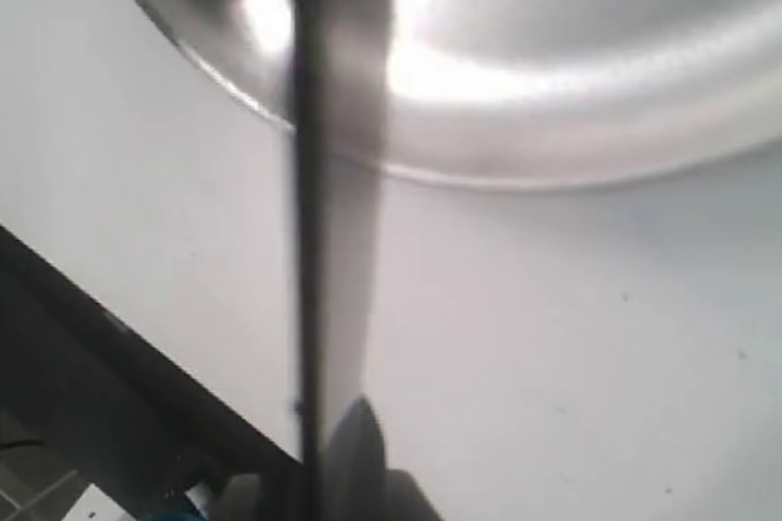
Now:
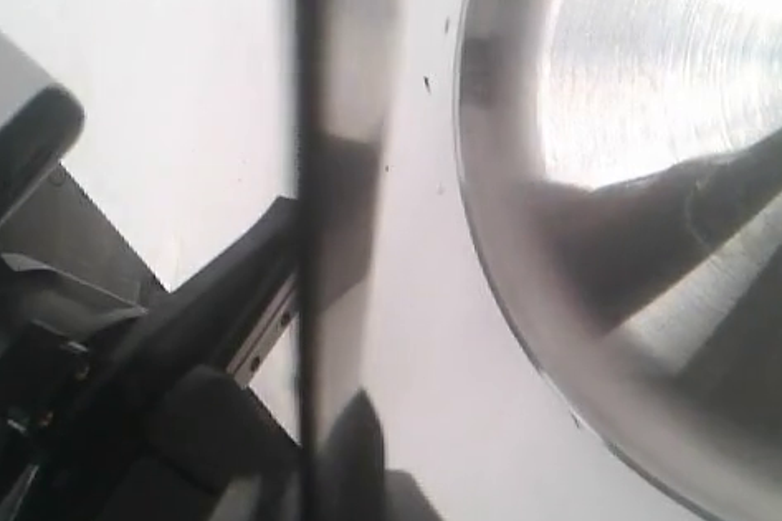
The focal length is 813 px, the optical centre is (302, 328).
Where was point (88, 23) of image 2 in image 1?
out of view
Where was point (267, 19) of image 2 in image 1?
out of view
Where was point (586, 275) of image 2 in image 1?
out of view
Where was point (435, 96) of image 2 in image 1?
out of view
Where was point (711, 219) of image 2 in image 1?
out of view
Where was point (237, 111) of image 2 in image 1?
out of view
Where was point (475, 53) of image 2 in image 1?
out of view
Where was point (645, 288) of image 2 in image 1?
out of view
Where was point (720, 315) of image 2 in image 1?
out of view
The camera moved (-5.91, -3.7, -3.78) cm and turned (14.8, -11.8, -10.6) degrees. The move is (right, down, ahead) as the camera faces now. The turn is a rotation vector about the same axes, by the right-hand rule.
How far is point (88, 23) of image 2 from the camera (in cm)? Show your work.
Same point in image 1: out of view, so can't triangulate
Estimated depth ≈ 53.6 cm
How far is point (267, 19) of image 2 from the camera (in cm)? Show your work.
Same point in image 1: out of view, so can't triangulate
Estimated depth ≈ 39.1 cm
